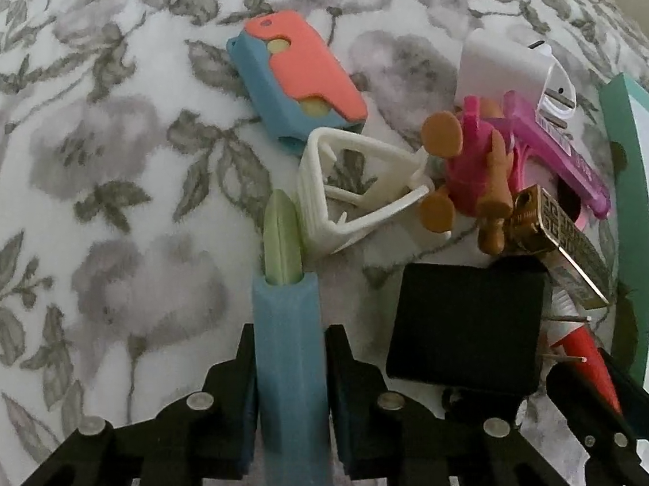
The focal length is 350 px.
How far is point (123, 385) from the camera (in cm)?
12.1
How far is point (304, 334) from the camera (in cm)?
9.1
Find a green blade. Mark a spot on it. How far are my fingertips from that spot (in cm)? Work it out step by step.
Where the fingertips would meet: pixel (289, 337), depth ≈ 13.1 cm
Green blade: pixel (283, 266), depth ≈ 10.0 cm
Ahead = object depth - fingertip depth = 10.0 - 13.1 = -3.1 cm
Right of the fingertips ≈ -0.2 cm
Down from the fingertips ≈ -2.9 cm
Straight-line distance = √(ahead² + right² + down²) = √((-3.1)² + (-0.2)² + (-2.9)²) = 4.2 cm
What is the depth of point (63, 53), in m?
0.16
